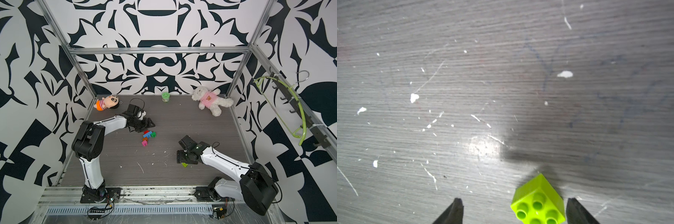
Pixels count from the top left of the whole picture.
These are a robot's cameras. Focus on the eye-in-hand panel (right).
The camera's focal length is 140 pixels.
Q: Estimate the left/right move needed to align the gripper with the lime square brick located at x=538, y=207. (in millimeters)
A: Right by 14 mm
